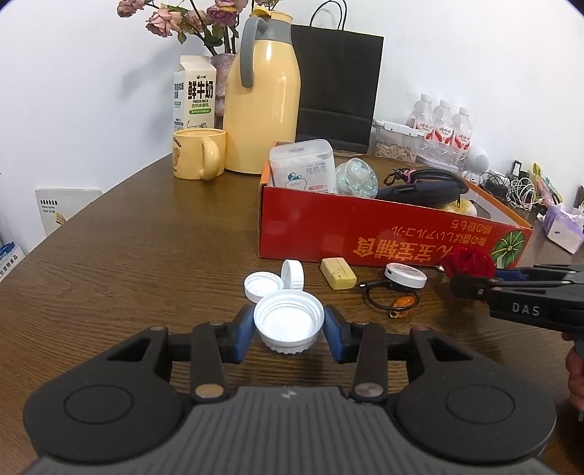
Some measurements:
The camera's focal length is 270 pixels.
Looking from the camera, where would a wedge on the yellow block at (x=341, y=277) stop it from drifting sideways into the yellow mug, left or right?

left

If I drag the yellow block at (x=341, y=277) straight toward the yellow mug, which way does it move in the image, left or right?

left

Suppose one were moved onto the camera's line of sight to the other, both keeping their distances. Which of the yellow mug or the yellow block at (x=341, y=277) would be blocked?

the yellow mug

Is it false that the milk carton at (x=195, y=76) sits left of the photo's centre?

no

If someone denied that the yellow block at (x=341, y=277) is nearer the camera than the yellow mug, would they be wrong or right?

wrong

